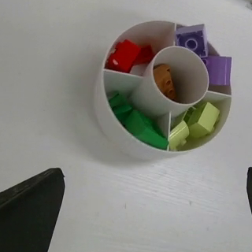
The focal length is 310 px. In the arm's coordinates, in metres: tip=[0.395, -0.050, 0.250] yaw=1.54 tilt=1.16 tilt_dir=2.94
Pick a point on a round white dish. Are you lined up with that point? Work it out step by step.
Round white dish: pixel (135, 150)
Going straight down, the gripper lands at: (87, 199)
Offset right in the image ≈ 0.041 m
Offset up in the image ≈ 0.049 m
Image right, in the arm's axes = (cos(yaw), sin(yaw)) = (cos(1.54), sin(1.54)) = (0.031, 1.000)
Image up, in the arm's axes = (-sin(yaw), cos(yaw)) = (-1.000, 0.031)
Move = offset right · image right + offset up · image up = 0.041 · (0.031, 1.000) + 0.049 · (-1.000, 0.031) = (-0.048, 0.043) m
Goal = tip + move = (0.395, -0.050) + (-0.048, 0.043) = (0.347, -0.007) m
Length of the move = √((-0.048)² + 0.043²) = 0.064 m
Lined up (within 0.02 m)? 0.064 ≥ 0.02, so no
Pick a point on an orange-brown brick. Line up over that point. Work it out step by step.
Orange-brown brick: pixel (165, 81)
Going straight down, the gripper lands at: (87, 199)
Offset right in the image ≈ 0.064 m
Offset up in the image ≈ 0.122 m
Image right, in the arm's axes = (cos(yaw), sin(yaw)) = (cos(1.54), sin(1.54)) = (0.031, 1.000)
Image up, in the arm's axes = (-sin(yaw), cos(yaw)) = (-1.000, 0.031)
Move = offset right · image right + offset up · image up = 0.064 · (0.031, 1.000) + 0.122 · (-1.000, 0.031) = (-0.120, 0.068) m
Goal = tip + move = (0.395, -0.050) + (-0.120, 0.068) = (0.275, 0.018) m
Length of the move = √((-0.120)² + 0.068²) = 0.138 m
Lined up already (within 0.02 m)? 0.138 ≥ 0.02, so no
